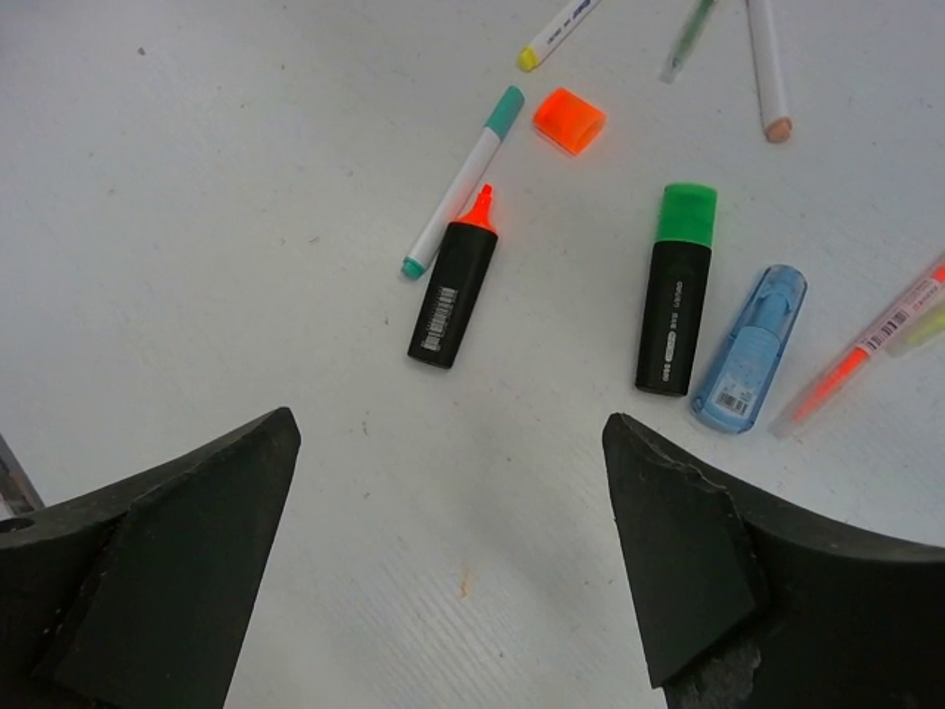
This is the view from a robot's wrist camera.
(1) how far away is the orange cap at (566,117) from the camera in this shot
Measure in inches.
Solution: ~12.1 inches
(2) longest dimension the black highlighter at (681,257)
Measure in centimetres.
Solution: ~10.5 centimetres
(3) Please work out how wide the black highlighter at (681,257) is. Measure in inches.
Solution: ~1.0 inches
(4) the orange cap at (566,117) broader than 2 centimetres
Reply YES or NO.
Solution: YES
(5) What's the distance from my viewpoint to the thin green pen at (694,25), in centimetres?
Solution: ~32.3 centimetres
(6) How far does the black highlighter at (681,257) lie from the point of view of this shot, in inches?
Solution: ~10.8 inches
